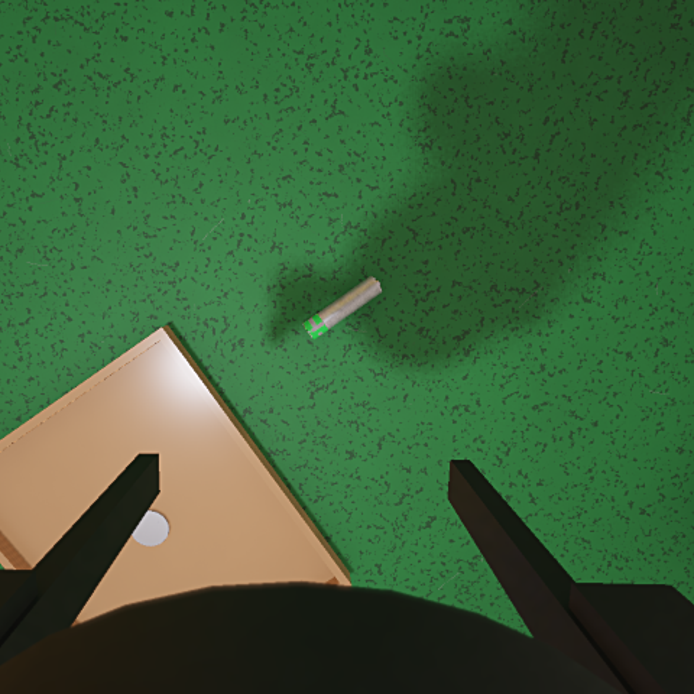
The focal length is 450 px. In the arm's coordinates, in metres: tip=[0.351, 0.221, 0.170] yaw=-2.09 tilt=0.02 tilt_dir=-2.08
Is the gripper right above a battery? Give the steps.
Battery: at (343, 307)
Spot straight below the gripper: (301, 378)
Error right in the image ≈ 0.021 m
Error up in the image ≈ 0.041 m
Image right, in the arm's axes = (cos(yaw), sin(yaw)) = (cos(-2.09), sin(-2.09)) = (-0.496, -0.868)
Image up, in the arm's axes = (-sin(yaw), cos(yaw)) = (0.868, -0.496)
Move = error right · image right + error up · image up = 0.021 · (-0.496, -0.868) + 0.041 · (0.868, -0.496) = (0.025, -0.039) m
Goal = tip + move = (0.351, 0.221) + (0.025, -0.039) = (0.376, 0.182) m
Distance to move = √(0.025² + (-0.039)²) = 0.046 m
Lined up (within 0.02 m)? 0.046 ≥ 0.02, so no
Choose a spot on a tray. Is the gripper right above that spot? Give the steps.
Tray: at (198, 476)
Spot straight below the gripper: (301, 378)
Error right in the image ≈ -0.057 m
Error up in the image ≈ -0.057 m
Image right, in the arm's axes = (cos(yaw), sin(yaw)) = (cos(-2.09), sin(-2.09)) = (-0.496, -0.868)
Image up, in the arm's axes = (-sin(yaw), cos(yaw)) = (0.868, -0.496)
Move = error right · image right + error up · image up = -0.057 · (-0.496, -0.868) + (-0.057) · (0.868, -0.496) = (-0.021, 0.078) m
Goal = tip + move = (0.351, 0.221) + (-0.021, 0.078) = (0.330, 0.299) m
Distance to move = √((-0.021)² + 0.078²) = 0.081 m
Lined up (within 0.02 m)? 0.081 ≥ 0.02, so no
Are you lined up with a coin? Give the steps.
Coin: at (152, 529)
Spot straight below the gripper: (301, 378)
Error right in the image ≈ -0.084 m
Error up in the image ≈ -0.089 m
Image right, in the arm's axes = (cos(yaw), sin(yaw)) = (cos(-2.09), sin(-2.09)) = (-0.496, -0.868)
Image up, in the arm's axes = (-sin(yaw), cos(yaw)) = (0.868, -0.496)
Move = error right · image right + error up · image up = -0.084 · (-0.496, -0.868) + (-0.089) · (0.868, -0.496) = (-0.036, 0.117) m
Goal = tip + move = (0.351, 0.221) + (-0.036, 0.117) = (0.315, 0.338) m
Distance to move = √((-0.036)² + 0.117²) = 0.122 m
Lined up (within 0.02 m)? 0.122 ≥ 0.02, so no
